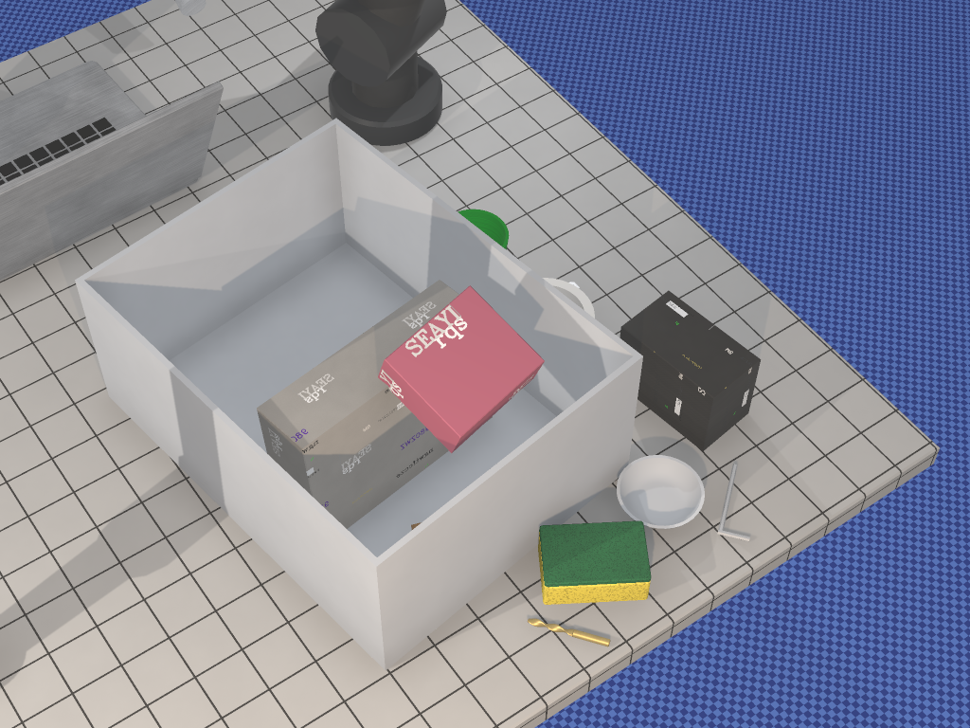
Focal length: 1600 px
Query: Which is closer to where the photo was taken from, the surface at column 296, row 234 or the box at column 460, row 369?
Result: The box at column 460, row 369
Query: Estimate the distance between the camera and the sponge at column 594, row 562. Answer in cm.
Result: 138 cm
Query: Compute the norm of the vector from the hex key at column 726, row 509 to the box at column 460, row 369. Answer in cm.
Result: 30 cm
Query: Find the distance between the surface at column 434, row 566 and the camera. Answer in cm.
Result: 130 cm
